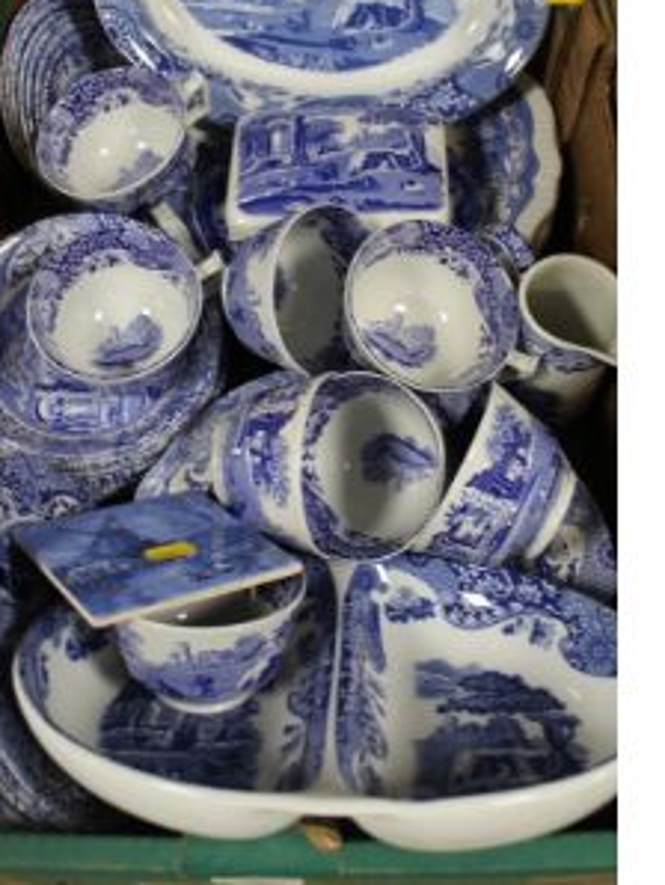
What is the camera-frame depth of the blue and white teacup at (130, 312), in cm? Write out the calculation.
Edge pixels: (25, 299), (207, 299)
Actual size across the view: about 15.3 cm
Apparent size = 207 - 25 = 182 px
Focal length: about 1310 px
Distance from the camera = focal length * actual size / apparent size = 1310 * 15.3 / 182 = 110.1 cm
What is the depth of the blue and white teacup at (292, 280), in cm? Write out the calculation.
Edge pixels: (310, 209), (309, 373)
Actual size across the view: about 13.6 cm
Apparent size = sqrt((310 - 309)^2 + (373 - 209)^2) = 164 px
Distance from the camera = focal length * actual size / apparent size = 1310 * 13.6 / 164 = 108.6 cm
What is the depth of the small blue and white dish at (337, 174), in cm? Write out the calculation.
Edge pixels: (226, 179), (448, 159)
Actual size across the view: about 19.2 cm
Apparent size = sqrt((448 - 226)^2 + (179 - 159)^2) = 223 px
Distance from the camera = focal length * actual size / apparent size = 1310 * 19.2 / 223 = 112.8 cm
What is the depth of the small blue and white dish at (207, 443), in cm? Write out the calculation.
Edge pixels: (135, 496), (307, 377)
Actual size across the view: about 15.7 cm
Apparent size = sqrt((307 - 135)^2 + (496 - 377)^2) = 209 px
Distance from the camera = focal length * actual size / apparent size = 1310 * 15.7 / 209 = 98.4 cm
